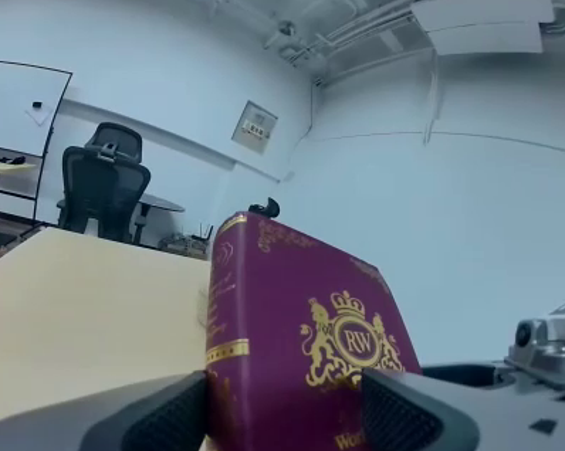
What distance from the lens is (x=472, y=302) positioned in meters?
0.96

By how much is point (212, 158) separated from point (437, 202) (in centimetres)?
241.3

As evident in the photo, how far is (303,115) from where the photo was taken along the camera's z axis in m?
2.92

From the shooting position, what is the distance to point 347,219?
6.368 ft

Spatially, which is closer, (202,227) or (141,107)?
(141,107)

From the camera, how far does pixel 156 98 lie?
2.07 m

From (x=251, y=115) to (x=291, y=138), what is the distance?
61.9 centimetres

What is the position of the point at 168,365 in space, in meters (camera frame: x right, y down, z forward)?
(-0.171, 0.199, 0.247)

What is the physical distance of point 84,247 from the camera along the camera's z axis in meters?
0.47

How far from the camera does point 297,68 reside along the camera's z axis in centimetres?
272.3

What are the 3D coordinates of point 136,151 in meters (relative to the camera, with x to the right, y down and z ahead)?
(-0.847, -0.470, 1.124)

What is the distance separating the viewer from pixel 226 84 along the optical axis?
2381 millimetres

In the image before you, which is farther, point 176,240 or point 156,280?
point 176,240

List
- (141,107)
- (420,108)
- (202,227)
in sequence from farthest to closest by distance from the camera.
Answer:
(202,227) → (141,107) → (420,108)

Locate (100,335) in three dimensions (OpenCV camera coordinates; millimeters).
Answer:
(-282, 155, 237)

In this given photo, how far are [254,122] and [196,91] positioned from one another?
2.580 ft

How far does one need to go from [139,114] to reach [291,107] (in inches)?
73.55

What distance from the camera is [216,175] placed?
267.3 cm

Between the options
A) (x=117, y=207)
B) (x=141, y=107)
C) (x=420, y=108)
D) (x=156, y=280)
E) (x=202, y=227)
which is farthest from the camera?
(x=202, y=227)

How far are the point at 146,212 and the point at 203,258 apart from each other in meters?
0.90

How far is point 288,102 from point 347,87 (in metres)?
0.78

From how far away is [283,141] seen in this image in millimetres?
2894

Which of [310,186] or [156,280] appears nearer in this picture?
[156,280]
